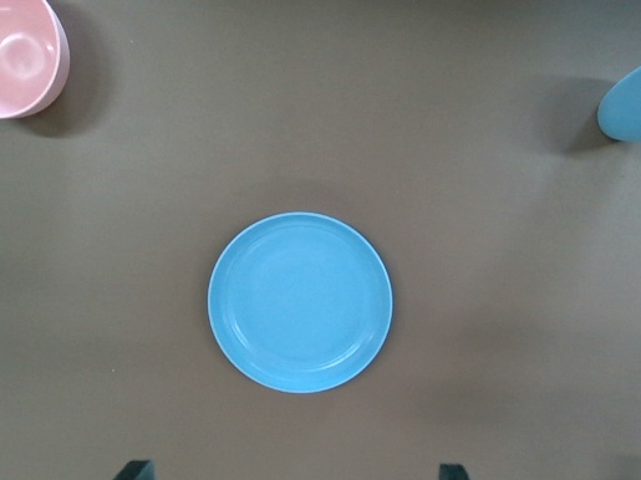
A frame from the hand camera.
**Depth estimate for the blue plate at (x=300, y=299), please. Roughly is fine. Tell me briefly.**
It's 54 centimeters away.

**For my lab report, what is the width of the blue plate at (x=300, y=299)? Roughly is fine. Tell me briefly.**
I'd put it at 20 centimeters.

